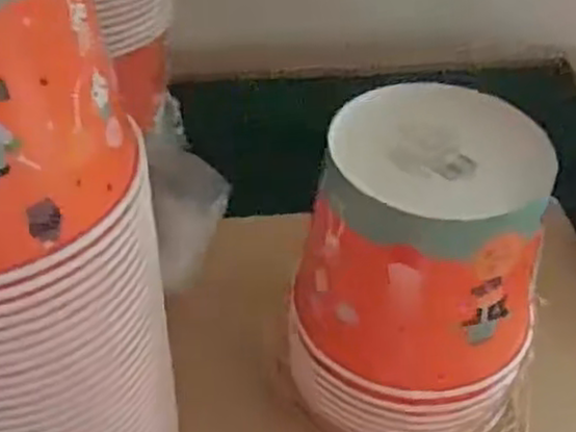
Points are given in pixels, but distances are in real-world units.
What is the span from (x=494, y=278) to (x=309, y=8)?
0.62 meters

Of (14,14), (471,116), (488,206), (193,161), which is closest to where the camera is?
(14,14)

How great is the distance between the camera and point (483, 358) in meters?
0.47

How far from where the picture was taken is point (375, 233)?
0.41 m

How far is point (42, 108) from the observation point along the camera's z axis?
292 mm

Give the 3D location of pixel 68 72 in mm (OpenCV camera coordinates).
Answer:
(-86, -56, 299)

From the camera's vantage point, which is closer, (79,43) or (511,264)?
(79,43)

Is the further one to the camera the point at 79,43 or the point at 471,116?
the point at 471,116

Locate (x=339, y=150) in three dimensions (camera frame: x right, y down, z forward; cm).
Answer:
(2.9, -3.7, 43.2)

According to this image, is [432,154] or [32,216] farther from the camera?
[432,154]

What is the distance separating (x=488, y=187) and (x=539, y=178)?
0.100 feet

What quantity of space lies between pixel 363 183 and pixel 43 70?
18.8 centimetres

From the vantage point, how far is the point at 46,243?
0.32 m

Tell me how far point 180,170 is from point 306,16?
38.1 centimetres

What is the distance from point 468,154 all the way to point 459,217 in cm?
5.7

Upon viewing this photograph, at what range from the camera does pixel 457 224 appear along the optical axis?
404mm

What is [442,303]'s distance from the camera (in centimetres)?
43.2

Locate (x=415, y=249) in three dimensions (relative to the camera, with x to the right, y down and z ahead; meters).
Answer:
(0.068, 0.018, 0.411)

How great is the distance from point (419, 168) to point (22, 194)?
0.23m

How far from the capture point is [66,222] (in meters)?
0.32

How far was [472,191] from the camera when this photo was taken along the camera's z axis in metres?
0.42

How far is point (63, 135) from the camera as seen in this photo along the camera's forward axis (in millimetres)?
304

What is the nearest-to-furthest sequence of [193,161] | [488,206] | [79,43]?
1. [79,43]
2. [488,206]
3. [193,161]
